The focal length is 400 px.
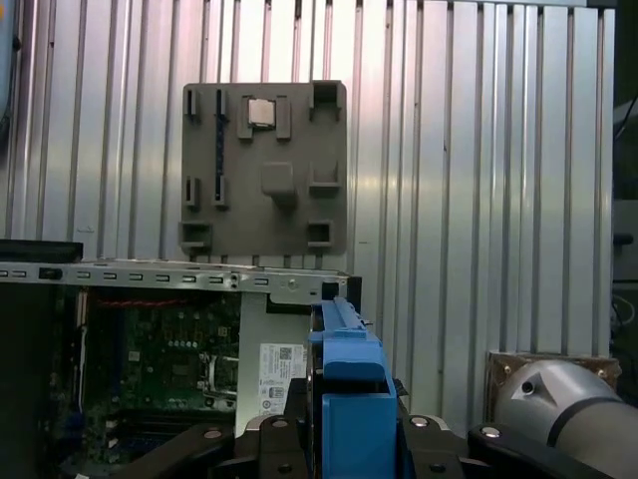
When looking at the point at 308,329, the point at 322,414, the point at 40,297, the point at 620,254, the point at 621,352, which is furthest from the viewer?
the point at 621,352

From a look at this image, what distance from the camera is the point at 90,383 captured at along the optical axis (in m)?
0.415

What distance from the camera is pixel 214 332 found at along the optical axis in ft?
1.568

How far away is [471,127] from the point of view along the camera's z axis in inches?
20.13

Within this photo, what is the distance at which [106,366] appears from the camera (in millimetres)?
447

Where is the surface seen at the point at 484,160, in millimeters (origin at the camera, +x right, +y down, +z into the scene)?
(217, -110, 510)

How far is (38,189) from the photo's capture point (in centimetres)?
50.1

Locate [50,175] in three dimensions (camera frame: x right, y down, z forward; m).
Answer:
(-0.342, -0.090, 0.501)

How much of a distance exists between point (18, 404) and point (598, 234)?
28.20 inches

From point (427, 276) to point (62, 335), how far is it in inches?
17.94

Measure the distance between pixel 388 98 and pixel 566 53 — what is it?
0.248 meters

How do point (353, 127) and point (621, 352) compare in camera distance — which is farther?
point (621, 352)

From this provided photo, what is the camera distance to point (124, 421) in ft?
1.537

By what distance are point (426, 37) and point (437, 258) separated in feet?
0.956

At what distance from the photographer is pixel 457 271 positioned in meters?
0.503

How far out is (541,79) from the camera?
516 millimetres

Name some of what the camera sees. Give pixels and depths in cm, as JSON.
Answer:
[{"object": "disk", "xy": [349, 390], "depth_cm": 12.3}]

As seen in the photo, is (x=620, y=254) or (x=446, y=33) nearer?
(x=446, y=33)
